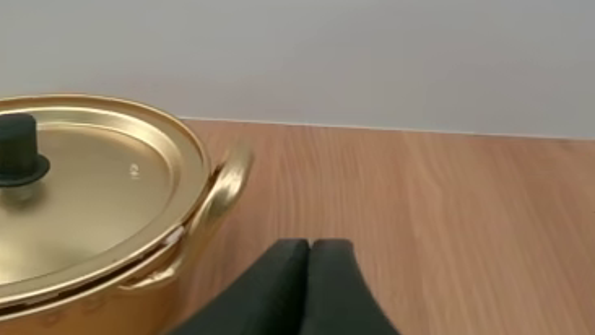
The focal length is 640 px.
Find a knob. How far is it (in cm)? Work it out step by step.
Location: (15, 160)
Edge pixels: (11, 113), (16, 186)
Size in the image = √((16 - 11)² + (186 - 113)²) = 73 px
Physical size ≈ 3.2 cm
Depth = focal length × physical size / size in the image = 640 × 3.2 / 73 = 28.1 cm
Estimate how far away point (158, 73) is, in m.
0.477
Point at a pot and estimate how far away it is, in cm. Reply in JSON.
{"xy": [33, 230], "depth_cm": 24.7}
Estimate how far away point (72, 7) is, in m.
0.451
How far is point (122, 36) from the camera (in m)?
0.463
